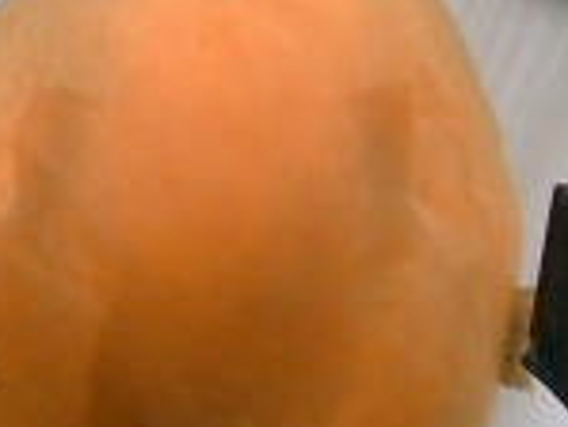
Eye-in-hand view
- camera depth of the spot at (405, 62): 5.4 inches.
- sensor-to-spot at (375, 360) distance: 4.6 inches.
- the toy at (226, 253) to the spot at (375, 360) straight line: 1.0 inches.
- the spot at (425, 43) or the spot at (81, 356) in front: The spot at (81, 356).
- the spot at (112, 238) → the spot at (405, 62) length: 2.3 inches.
